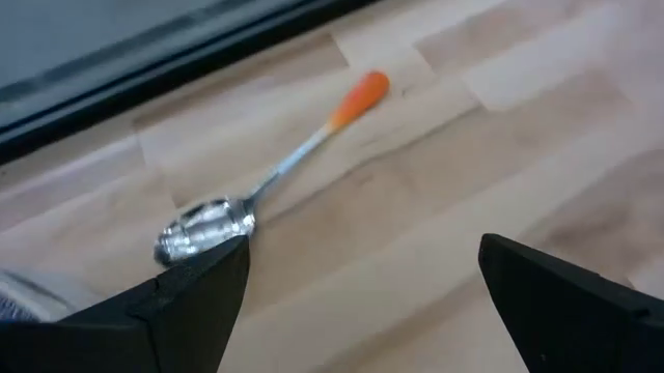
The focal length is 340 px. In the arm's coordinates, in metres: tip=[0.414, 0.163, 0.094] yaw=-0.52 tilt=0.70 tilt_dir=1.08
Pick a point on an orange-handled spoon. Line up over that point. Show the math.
Orange-handled spoon: pixel (280, 170)
Spot straight below the gripper: (357, 279)
Offset right in the picture ≈ -0.051 m
Offset up in the picture ≈ 0.073 m
Picture right, in the arm's axes = (cos(yaw), sin(yaw)) = (cos(-0.52), sin(-0.52)) = (0.868, -0.497)
Picture up, in the arm's axes = (-sin(yaw), cos(yaw)) = (0.497, 0.868)
Move = offset right × picture right + offset up × picture up = -0.051 × (0.868, -0.497) + 0.073 × (0.497, 0.868) = (-0.008, 0.089) m
Goal = tip + move = (0.414, 0.163) + (-0.008, 0.089) = (0.406, 0.252) m
Length of the move = √((-0.008)² + 0.089²) = 0.089 m
Lined up already (within 0.02 m)? 0.089 ≥ 0.02, so no
